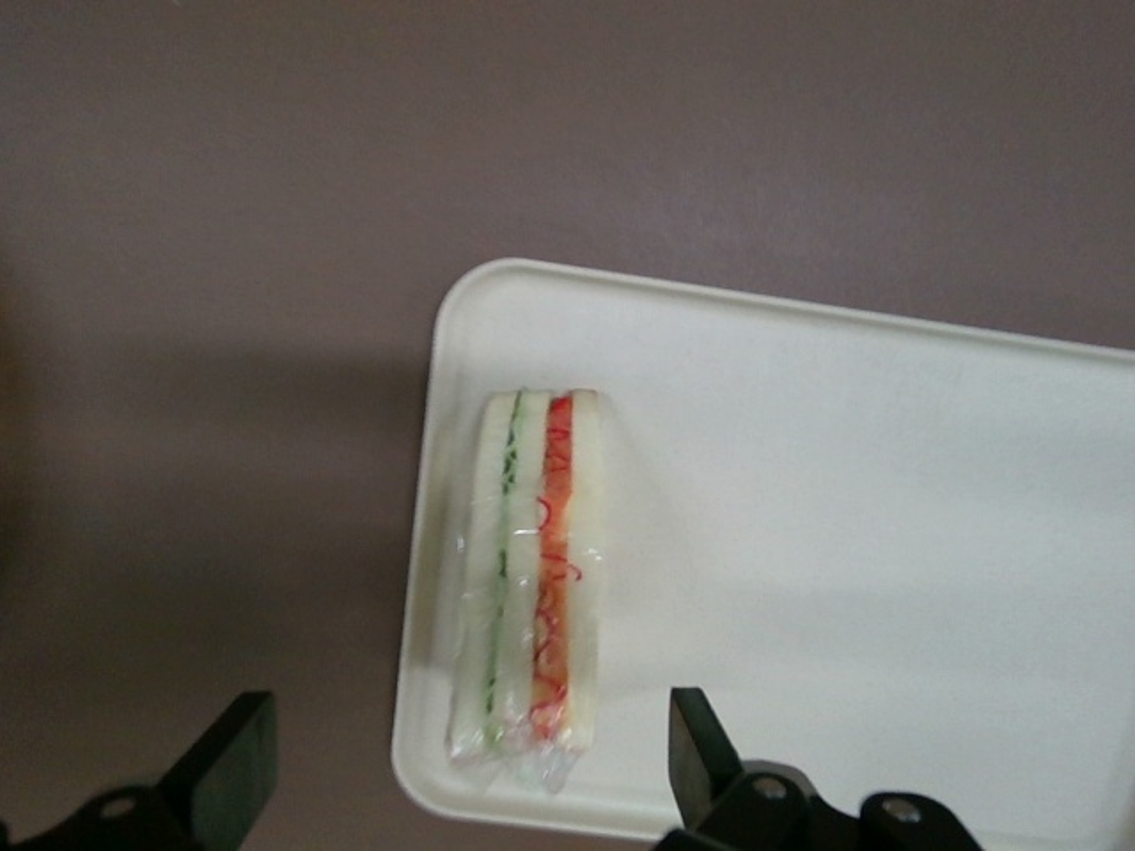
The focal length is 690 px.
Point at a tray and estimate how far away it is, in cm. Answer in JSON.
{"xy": [873, 513], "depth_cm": 31.5}
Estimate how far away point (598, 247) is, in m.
0.296
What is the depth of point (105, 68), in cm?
28.2
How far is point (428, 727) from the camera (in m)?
0.329
